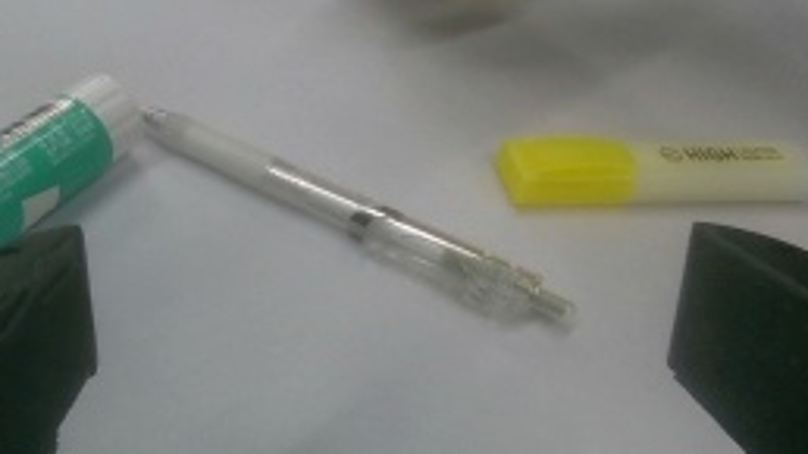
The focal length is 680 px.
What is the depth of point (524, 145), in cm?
22.2
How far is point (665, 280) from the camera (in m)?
0.20
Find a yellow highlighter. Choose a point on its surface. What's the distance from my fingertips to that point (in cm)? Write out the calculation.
Where the fingertips would meet: pixel (378, 252), depth: about 11.2 cm
Yellow highlighter: pixel (659, 170), depth: about 22.1 cm
Forward = object depth - fingertip depth = 22.1 - 11.2 = 10.9 cm
Right of the fingertips: about 10.2 cm
Down from the fingertips: about -2.0 cm
Straight-line distance = sqrt(forward^2 + right^2 + down^2) = sqrt(10.9^2 + 10.2^2 + (-2.0)^2) = 15.1 cm
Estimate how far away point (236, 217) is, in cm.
20.0
